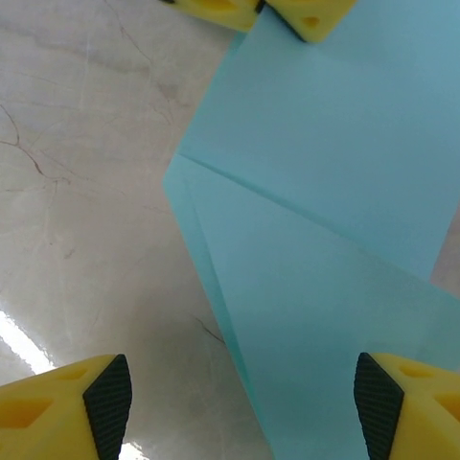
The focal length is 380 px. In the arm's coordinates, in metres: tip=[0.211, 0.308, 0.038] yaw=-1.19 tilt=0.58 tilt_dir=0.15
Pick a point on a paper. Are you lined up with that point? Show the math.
Paper: at (319, 172)
Spot straight below the gripper: (229, 350)
Offset right in the picture ≈ 0.030 m
Offset up in the picture ≈ 0.058 m
Picture right, in the arm's axes = (cos(yaw), sin(yaw)) = (cos(-1.19), sin(-1.19)) = (0.372, -0.928)
Picture up, in the arm's axes = (-sin(yaw), cos(yaw)) = (0.928, 0.372)
Move = offset right · picture right + offset up · picture up = 0.030 · (0.372, -0.928) + 0.058 · (0.928, 0.372) = (0.065, -0.006) m
New position = tip + move = (0.211, 0.308) + (0.065, -0.006) = (0.276, 0.302) m
Length of the move = √(0.065² + (-0.006)²) = 0.065 m
Lined up (within 0.02 m)? 0.065 ≥ 0.02, so no
